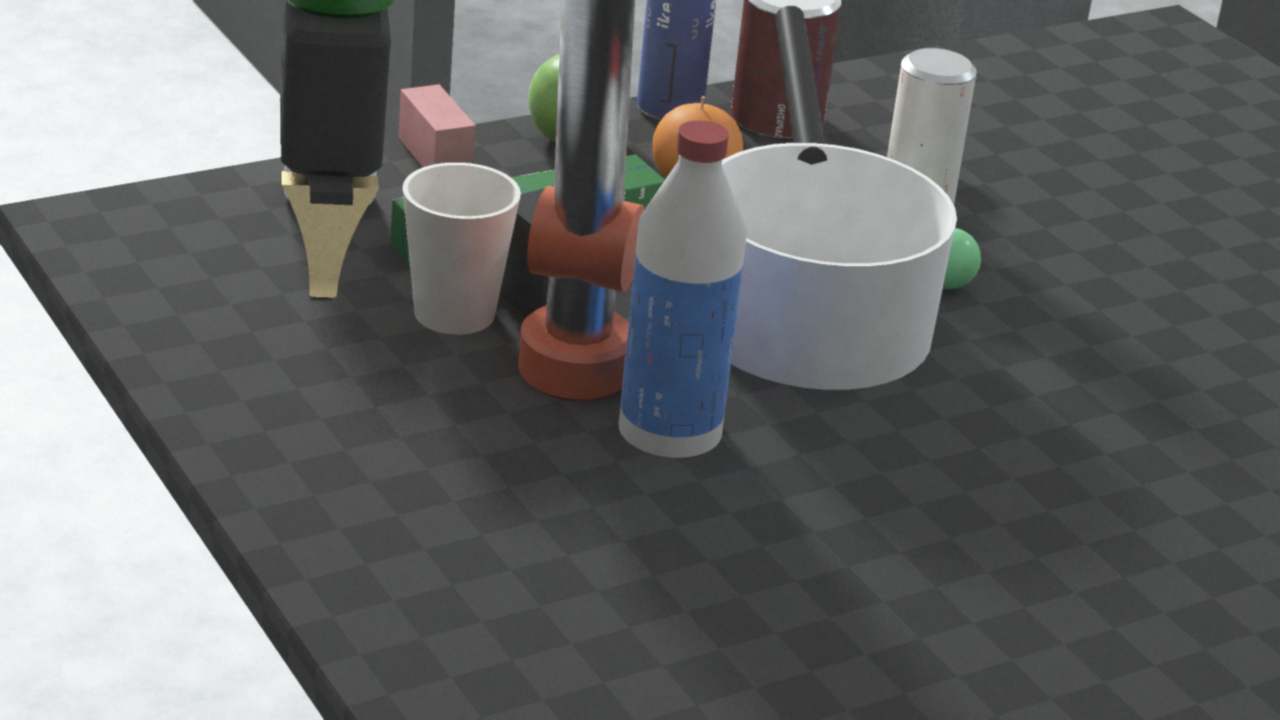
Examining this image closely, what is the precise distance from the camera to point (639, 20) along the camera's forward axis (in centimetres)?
406.2

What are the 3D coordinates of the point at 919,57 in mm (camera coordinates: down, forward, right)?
(-214, 1833, 198)

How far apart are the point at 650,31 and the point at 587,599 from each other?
0.63 m

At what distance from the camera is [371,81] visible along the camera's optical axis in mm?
1027

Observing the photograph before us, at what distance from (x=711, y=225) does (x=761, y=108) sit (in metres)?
0.47

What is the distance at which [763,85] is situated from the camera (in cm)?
197.8

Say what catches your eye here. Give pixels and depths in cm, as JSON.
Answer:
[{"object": "bottle", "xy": [684, 303], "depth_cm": 155.6}, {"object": "block", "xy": [435, 127], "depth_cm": 188.1}]

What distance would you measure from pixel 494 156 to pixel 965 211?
35.4 centimetres

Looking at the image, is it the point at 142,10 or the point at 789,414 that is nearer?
the point at 789,414

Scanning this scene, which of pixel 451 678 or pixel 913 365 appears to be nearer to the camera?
pixel 451 678

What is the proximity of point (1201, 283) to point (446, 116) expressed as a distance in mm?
561

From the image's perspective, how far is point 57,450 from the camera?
2.92 metres

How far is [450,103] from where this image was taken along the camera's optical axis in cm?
191.7

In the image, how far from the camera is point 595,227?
1.60 metres

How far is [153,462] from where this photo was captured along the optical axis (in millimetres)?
1599

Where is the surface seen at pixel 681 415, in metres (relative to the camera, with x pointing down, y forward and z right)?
(0.034, 1.598, 0.026)

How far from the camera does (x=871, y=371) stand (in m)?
1.70
